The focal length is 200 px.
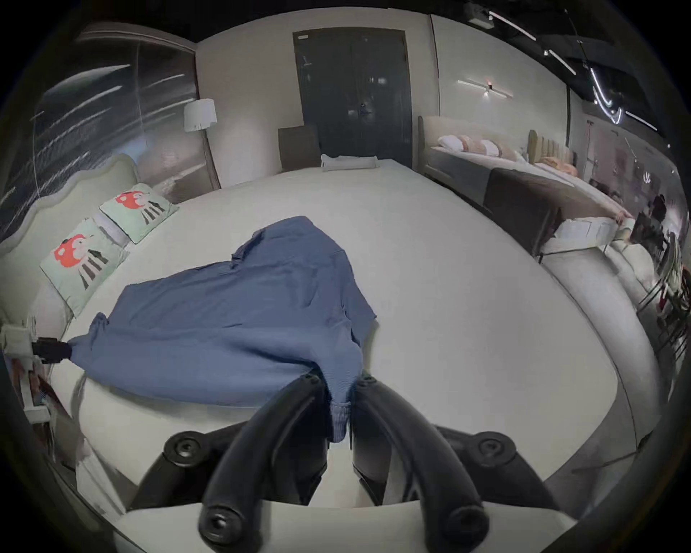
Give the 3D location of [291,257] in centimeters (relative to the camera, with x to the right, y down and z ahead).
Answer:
(-9.5, -3.6, 35.3)

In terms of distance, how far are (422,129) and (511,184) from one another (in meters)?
1.703

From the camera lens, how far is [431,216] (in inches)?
19.00

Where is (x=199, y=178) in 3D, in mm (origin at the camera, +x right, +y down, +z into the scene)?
(-1813, -1235, 1918)

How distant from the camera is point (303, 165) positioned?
1691 mm

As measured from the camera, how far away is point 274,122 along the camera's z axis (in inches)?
79.94

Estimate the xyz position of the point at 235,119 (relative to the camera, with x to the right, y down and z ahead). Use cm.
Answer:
(-143.4, -206.5, 188.7)

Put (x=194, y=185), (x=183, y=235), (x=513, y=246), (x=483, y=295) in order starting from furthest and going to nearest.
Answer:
(x=194, y=185) > (x=183, y=235) > (x=513, y=246) > (x=483, y=295)

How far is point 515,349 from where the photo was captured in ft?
0.633

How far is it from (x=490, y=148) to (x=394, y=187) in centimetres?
249.4

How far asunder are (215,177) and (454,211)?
2937 millimetres

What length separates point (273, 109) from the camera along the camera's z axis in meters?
1.914

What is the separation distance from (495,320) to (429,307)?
0.101m

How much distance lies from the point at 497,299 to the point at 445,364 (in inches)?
5.99

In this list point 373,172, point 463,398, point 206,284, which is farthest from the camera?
point 373,172

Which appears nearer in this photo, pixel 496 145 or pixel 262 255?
pixel 262 255

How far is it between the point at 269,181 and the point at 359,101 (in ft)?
6.800

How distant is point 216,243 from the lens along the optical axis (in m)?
0.487

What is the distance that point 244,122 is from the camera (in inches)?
76.37

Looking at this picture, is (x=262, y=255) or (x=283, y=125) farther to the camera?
(x=283, y=125)

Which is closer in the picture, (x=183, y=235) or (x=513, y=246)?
(x=513, y=246)

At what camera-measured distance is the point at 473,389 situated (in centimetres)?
17.0

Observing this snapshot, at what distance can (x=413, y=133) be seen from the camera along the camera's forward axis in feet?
7.521
